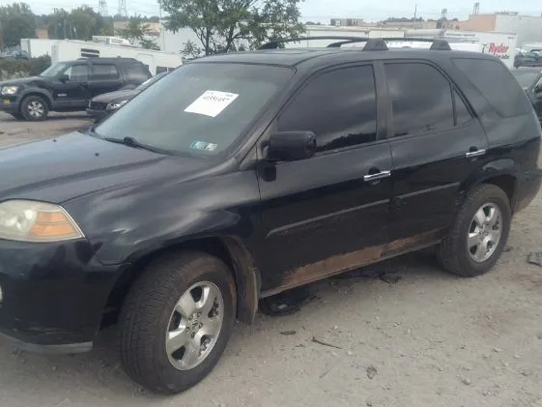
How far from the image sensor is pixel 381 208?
161 inches

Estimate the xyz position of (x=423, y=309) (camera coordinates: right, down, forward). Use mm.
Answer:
(1139, 793, 4389)

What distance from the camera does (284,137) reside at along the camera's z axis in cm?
335

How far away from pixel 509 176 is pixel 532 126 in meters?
0.57

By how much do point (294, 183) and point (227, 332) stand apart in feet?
3.16

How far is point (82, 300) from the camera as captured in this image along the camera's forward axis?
2835mm

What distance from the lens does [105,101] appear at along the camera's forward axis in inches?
534

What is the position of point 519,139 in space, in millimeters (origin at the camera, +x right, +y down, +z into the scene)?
(2107, -538, 5085)

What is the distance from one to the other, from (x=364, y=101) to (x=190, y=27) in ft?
73.9

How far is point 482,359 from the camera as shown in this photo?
3.68 meters

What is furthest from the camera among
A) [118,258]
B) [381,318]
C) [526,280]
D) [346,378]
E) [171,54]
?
[171,54]

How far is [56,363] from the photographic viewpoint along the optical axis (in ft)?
11.6

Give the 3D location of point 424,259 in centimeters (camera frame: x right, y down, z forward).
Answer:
(140, 51, 539)

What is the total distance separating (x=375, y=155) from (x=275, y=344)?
4.67ft

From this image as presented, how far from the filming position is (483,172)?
15.6 ft

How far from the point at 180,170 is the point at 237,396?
1.29m

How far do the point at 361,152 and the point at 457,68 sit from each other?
1.42 m

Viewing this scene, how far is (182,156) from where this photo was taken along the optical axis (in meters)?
3.45

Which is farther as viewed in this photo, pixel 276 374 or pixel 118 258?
pixel 276 374

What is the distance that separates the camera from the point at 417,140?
432 centimetres

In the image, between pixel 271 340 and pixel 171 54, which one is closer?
pixel 271 340

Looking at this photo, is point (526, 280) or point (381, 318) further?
point (526, 280)

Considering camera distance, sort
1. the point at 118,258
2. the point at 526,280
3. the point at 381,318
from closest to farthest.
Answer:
the point at 118,258 < the point at 381,318 < the point at 526,280
